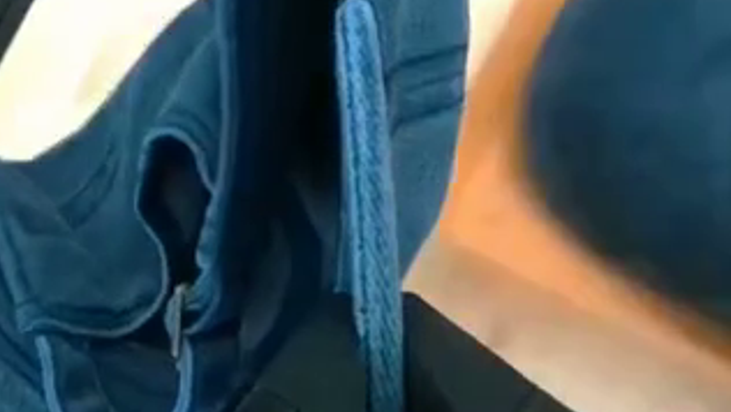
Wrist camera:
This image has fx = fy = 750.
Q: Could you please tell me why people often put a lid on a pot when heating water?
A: A lid keeps heat in, so the water boils sooner.
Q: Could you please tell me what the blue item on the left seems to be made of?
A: It seems to be made of soft woven or knitted cloth.
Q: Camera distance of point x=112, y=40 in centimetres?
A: ~34.2 centimeters
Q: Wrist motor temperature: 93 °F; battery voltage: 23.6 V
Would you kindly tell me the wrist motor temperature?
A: 93 °F
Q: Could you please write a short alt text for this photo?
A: A close-up of a blue garment with a zip and drawstrings, with a blurry dark blue shape to the right.
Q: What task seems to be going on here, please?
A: Handling a piece of clothing
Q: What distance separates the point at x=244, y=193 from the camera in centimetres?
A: ~12.5 centimeters
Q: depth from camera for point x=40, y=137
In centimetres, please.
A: ~33.3 centimeters
